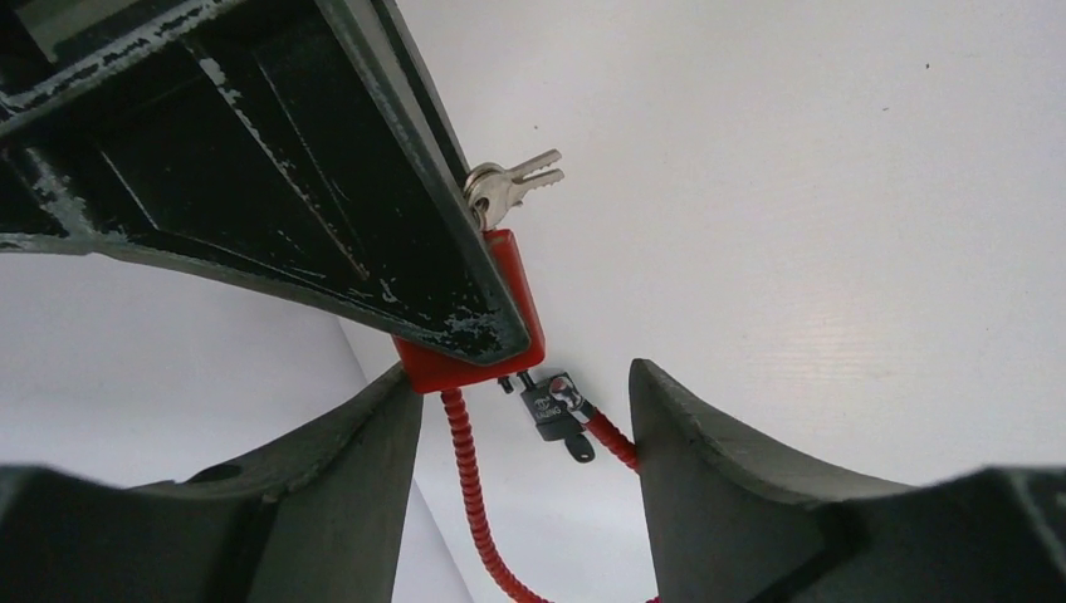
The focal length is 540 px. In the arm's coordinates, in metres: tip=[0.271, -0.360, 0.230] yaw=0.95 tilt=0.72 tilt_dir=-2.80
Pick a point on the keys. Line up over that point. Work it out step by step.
Keys: at (509, 186)
Spot straight below the gripper: (757, 186)
Offset right in the image ≈ -0.002 m
Offset up in the image ≈ 0.051 m
Image right, in the arm's axes = (cos(yaw), sin(yaw)) = (cos(0.95), sin(0.95)) = (0.582, 0.813)
Image up, in the arm's axes = (-sin(yaw), cos(yaw)) = (-0.813, 0.582)
Move = offset right × image right + offset up × image up = -0.002 × (0.582, 0.813) + 0.051 × (-0.813, 0.582) = (-0.043, 0.028) m
Target = tip + move = (0.271, -0.360) + (-0.043, 0.028) = (0.228, -0.332) m
Length of the move = √((-0.043)² + 0.028²) = 0.051 m
Lined up already (within 0.02 m)? 0.051 ≥ 0.02, so no
